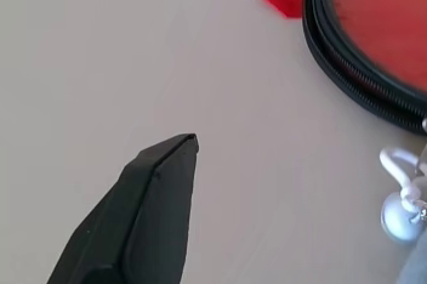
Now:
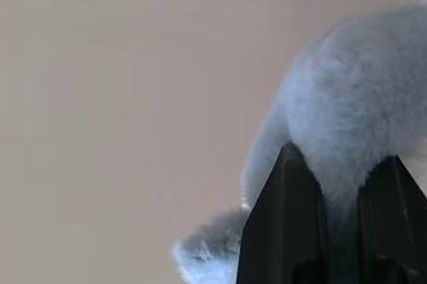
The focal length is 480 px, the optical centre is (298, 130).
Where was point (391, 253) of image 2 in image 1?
on the gripper
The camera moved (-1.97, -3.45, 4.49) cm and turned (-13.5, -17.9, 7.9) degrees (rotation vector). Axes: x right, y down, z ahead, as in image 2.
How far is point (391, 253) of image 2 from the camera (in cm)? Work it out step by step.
In image 1: it moves with the camera, so can't triangulate
Depth by eye ~ 8.1 cm
